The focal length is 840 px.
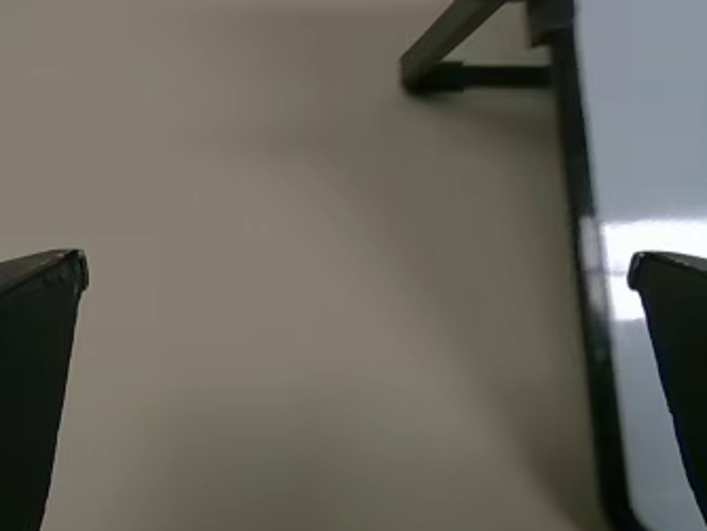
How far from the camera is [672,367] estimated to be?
9.8 centimetres

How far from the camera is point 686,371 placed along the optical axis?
0.10 meters

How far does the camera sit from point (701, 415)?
0.298ft

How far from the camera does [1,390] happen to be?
72 mm

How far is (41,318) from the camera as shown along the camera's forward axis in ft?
0.27

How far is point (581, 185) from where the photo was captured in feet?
0.67

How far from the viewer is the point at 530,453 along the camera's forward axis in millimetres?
212

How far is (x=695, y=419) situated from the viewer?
0.09 metres

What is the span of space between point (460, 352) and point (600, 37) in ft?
0.29

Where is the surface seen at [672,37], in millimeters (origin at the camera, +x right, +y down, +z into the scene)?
(80, -58, 212)

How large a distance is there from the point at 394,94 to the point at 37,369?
0.767ft

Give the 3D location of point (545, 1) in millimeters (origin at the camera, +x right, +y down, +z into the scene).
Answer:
(48, -66, 209)

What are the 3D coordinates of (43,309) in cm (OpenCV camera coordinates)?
(-3.2, 0.5, 8.4)

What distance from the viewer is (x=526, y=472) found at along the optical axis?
208 mm
